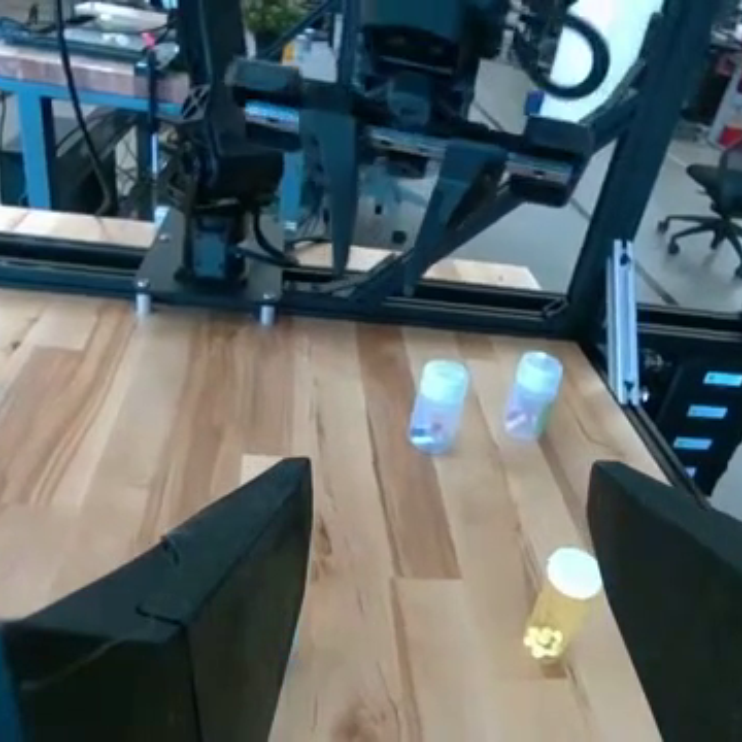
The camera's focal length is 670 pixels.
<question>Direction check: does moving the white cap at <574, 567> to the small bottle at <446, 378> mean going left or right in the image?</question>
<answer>Left.</answer>
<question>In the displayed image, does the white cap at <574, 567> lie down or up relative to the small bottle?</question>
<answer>Down.</answer>
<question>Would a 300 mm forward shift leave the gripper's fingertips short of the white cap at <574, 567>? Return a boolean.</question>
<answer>False</answer>
